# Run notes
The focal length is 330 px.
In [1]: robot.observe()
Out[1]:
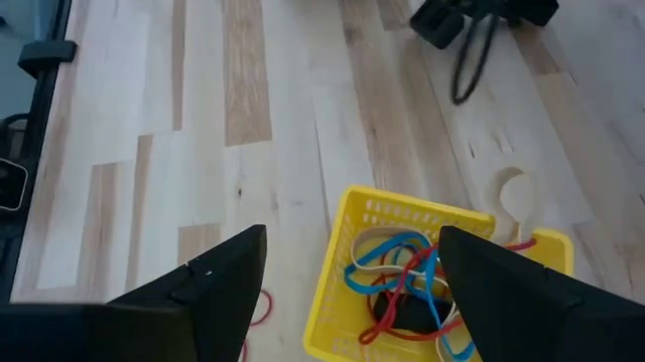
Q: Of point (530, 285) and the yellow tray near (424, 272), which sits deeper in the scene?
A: Looks like the yellow tray near (424, 272).
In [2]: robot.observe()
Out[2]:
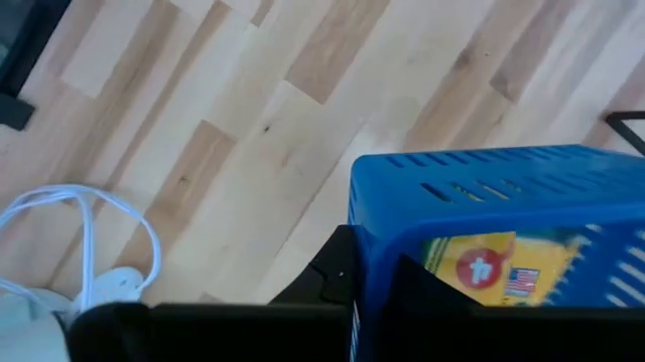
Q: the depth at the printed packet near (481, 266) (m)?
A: The depth is 0.138 m.
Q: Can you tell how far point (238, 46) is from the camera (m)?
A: 0.304 m or so.
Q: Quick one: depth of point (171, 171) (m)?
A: It's roughly 0.313 m from the lens.
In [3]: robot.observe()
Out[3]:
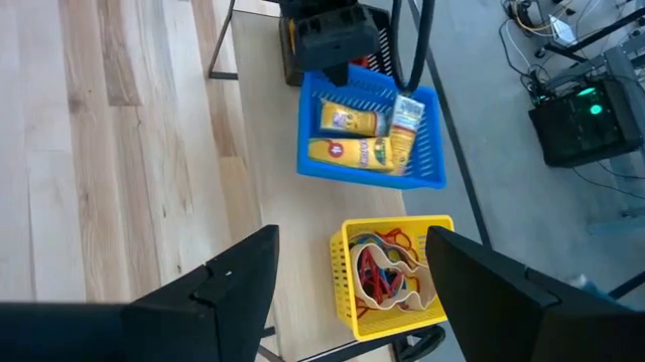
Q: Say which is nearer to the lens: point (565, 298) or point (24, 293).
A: Point (565, 298) is closest.
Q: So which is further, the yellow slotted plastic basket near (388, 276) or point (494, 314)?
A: The yellow slotted plastic basket near (388, 276) is further away.
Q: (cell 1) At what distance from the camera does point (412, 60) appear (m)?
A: Around 0.341 m.
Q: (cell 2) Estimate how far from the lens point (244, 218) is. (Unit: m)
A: Close to 0.329 m.
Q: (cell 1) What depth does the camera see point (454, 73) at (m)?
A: It's 0.333 m away.
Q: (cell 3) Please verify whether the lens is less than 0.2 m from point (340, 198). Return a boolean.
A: false
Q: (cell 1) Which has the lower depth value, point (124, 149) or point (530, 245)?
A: Point (530, 245), it seems.
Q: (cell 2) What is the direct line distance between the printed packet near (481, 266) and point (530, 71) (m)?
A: Somewhere around 0.299 m.
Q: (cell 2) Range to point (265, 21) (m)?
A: It's about 0.303 m away.
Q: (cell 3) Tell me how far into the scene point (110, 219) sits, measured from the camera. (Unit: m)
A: 0.409 m or so.
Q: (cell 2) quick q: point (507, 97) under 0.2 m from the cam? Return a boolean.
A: false
